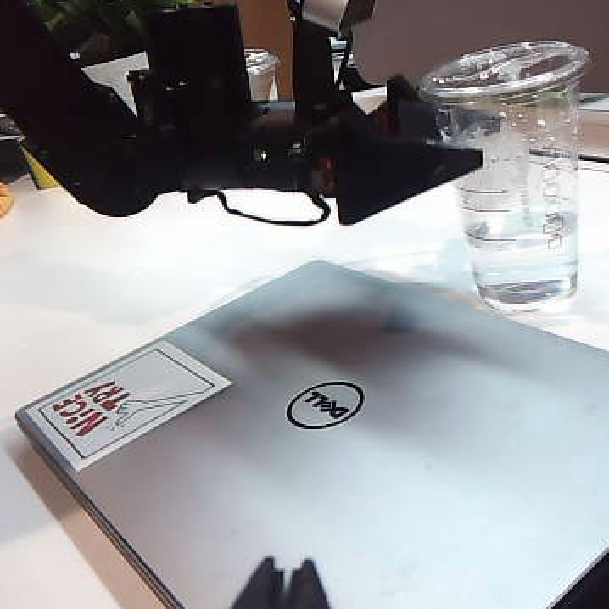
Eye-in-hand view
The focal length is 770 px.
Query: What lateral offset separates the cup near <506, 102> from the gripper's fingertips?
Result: 7.7cm right
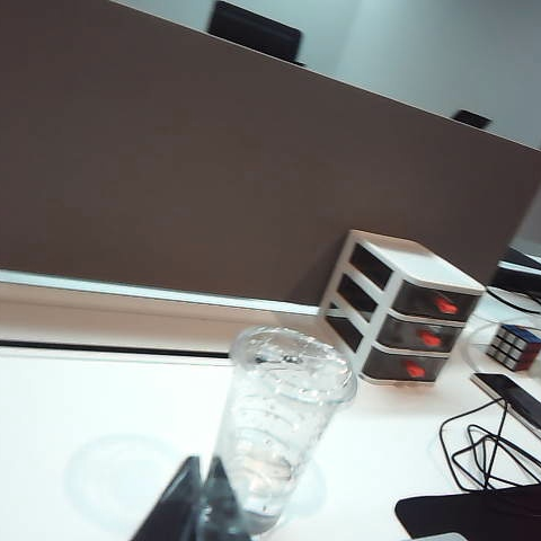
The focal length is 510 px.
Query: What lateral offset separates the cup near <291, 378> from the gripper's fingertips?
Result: 3.3cm right
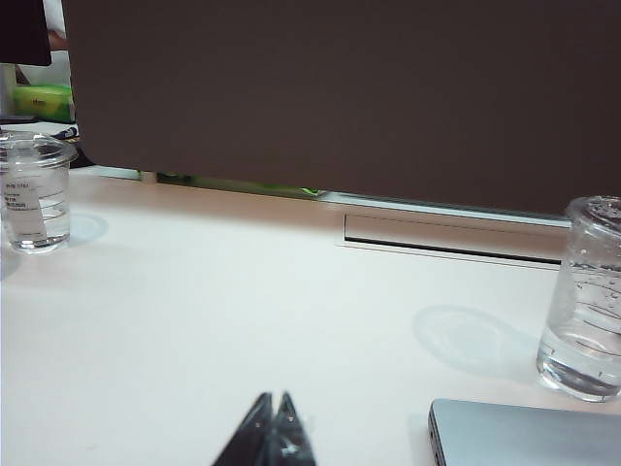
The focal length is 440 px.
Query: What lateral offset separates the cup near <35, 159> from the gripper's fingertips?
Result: 27.3cm left
